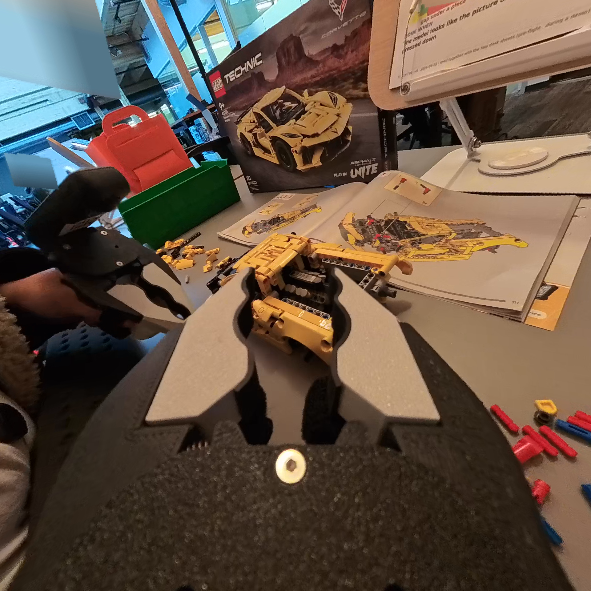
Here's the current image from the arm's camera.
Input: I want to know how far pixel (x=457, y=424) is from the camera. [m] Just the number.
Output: 0.060
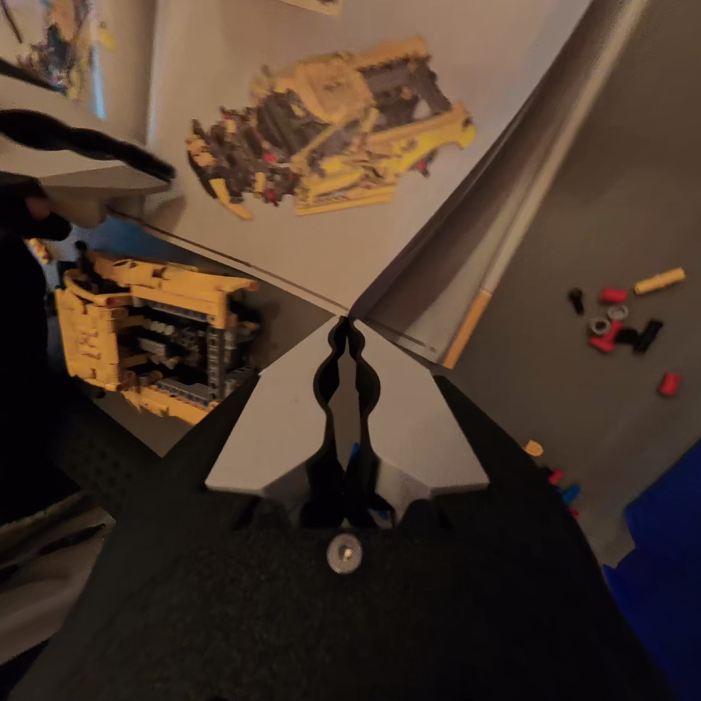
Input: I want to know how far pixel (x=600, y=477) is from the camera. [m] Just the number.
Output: 0.163
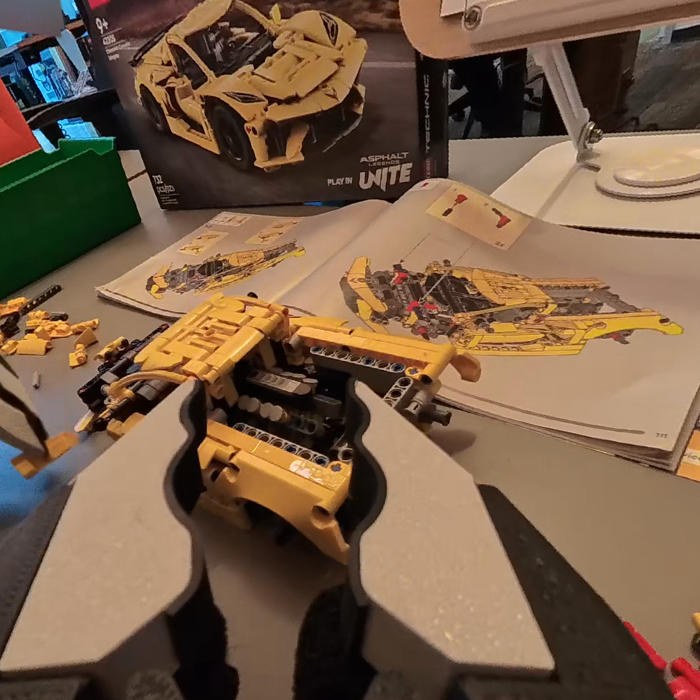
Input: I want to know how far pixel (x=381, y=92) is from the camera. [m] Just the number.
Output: 0.464
